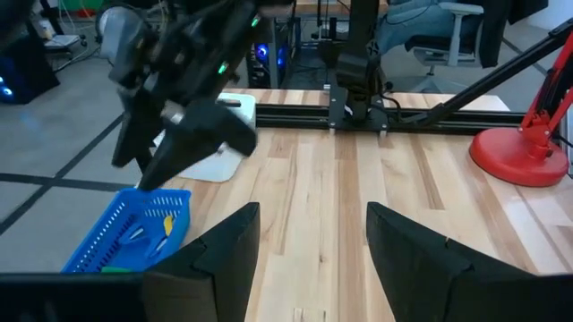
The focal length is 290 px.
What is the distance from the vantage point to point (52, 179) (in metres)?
1.810

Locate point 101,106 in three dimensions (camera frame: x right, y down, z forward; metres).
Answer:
(-1.644, -0.501, 2.530)

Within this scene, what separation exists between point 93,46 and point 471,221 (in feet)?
14.758

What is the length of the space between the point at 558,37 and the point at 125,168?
2.056 m

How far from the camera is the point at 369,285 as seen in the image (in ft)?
1.204

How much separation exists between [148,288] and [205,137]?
20.1cm

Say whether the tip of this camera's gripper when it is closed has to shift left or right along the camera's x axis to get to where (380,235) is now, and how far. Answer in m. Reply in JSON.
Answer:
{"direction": "right", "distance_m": 0.019}

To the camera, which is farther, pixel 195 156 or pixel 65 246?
pixel 65 246

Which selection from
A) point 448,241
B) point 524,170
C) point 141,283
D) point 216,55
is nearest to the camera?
point 141,283

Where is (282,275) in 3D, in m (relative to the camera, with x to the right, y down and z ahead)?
(-0.008, 0.148, 0.381)

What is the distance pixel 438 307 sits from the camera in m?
0.064

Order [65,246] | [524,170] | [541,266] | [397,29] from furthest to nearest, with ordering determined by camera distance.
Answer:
[397,29], [65,246], [524,170], [541,266]

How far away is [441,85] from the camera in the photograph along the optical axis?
7.415ft

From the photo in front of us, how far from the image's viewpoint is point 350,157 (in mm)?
563

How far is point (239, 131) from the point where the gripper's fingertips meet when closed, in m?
0.147

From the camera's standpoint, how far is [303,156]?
571mm

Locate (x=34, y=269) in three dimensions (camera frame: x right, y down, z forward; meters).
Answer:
(-1.182, 0.494, 1.337)

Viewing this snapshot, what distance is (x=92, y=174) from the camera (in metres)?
1.832

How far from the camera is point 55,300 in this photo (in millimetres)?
36

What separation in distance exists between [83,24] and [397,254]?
5393 mm

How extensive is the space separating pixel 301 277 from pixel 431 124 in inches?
16.83

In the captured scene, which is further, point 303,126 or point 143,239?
point 303,126

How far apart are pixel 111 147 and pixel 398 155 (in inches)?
82.91

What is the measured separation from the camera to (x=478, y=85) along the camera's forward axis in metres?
0.542

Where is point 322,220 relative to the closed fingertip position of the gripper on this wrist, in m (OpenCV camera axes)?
(0.043, 0.069, 0.340)

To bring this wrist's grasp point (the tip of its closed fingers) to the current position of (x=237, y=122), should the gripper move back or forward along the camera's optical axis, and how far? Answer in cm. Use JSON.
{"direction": "forward", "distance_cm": 12.5}
